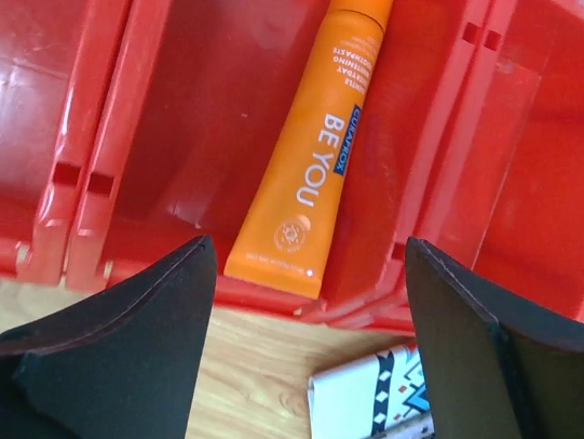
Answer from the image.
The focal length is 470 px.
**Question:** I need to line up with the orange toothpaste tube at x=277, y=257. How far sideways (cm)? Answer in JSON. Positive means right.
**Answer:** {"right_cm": -1}

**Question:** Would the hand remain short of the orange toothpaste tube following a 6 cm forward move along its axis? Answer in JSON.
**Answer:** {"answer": false}

